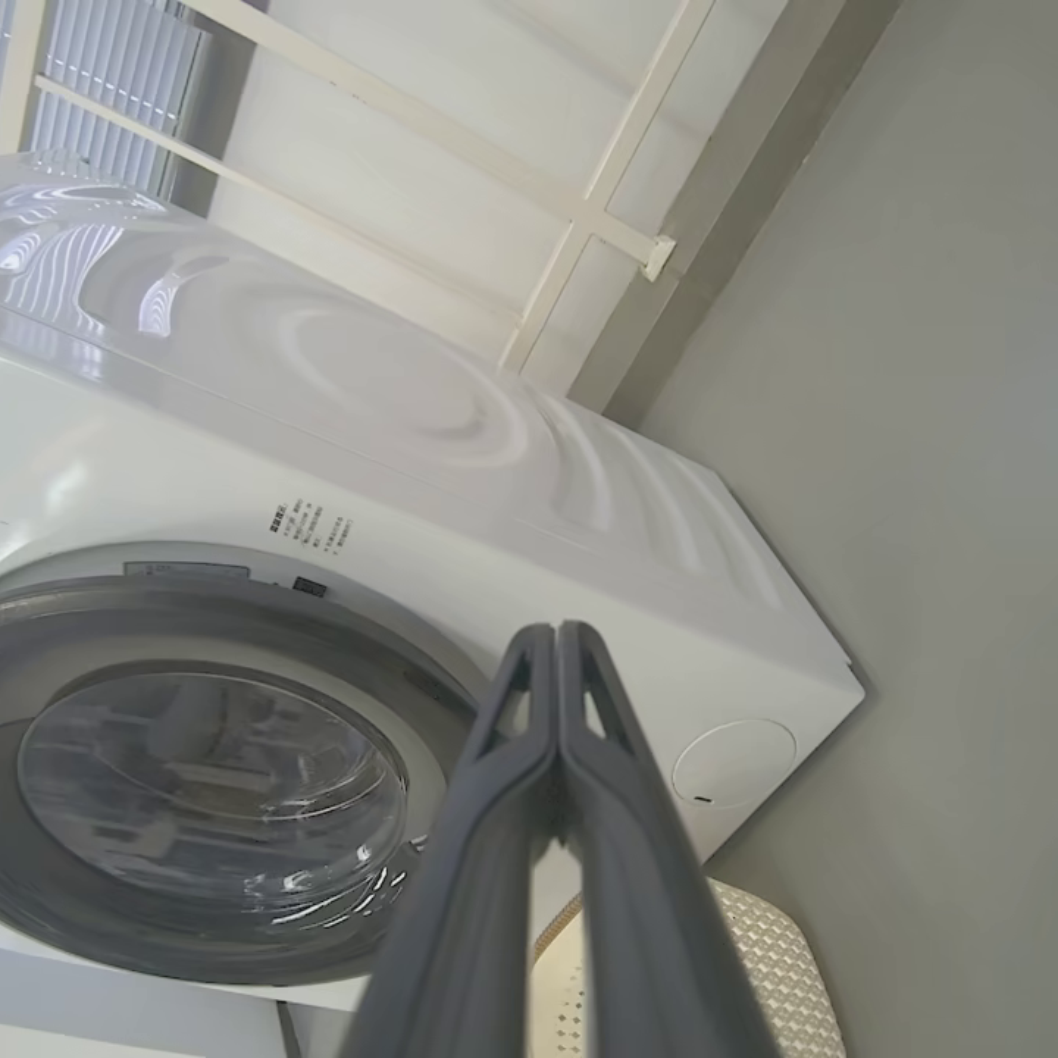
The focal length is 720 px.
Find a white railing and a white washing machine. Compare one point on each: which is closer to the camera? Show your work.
White railing: at (570, 203), depth ≈ 103.0 cm
White washing machine: at (153, 526), depth ≈ 42.2 cm
Comparison: 42.2 < 103.0
Answer: white washing machine
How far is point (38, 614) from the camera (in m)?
0.402
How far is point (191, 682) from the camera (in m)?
0.474
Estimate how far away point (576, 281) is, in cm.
113.0
